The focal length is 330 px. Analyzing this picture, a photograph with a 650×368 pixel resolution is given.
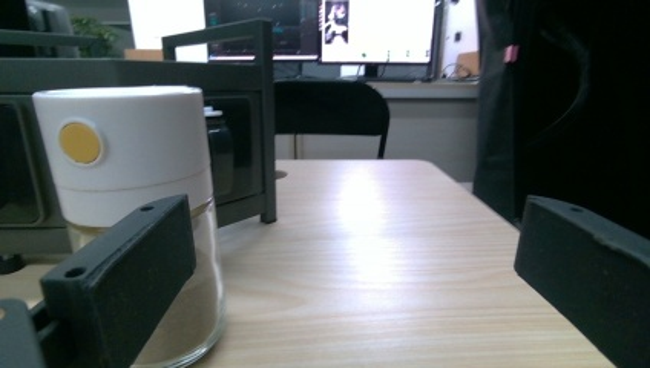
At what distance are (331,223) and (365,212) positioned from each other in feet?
0.143

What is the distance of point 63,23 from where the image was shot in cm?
182.2

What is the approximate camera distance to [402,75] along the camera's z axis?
179.3 cm

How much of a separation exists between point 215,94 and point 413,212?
0.736 ft

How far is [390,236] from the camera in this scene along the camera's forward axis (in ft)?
0.932

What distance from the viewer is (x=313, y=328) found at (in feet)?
0.584

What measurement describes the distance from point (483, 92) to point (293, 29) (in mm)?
1032

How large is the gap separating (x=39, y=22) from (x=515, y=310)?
94.94 inches

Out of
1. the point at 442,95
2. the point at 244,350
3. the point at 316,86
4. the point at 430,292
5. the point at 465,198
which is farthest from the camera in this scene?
the point at 442,95

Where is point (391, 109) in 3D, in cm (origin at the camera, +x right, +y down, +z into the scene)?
(32.7, -35.9, 161.0)

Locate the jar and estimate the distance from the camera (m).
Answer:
(138,152), 0.117 m

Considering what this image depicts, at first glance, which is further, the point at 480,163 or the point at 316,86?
the point at 480,163

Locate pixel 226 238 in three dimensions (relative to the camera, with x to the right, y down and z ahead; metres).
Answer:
(-0.082, 0.045, 0.279)

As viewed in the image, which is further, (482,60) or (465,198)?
(482,60)

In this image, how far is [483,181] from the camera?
1.255 meters

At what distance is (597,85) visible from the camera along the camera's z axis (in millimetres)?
1078

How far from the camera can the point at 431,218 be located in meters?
0.324

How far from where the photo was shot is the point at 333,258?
25.0cm
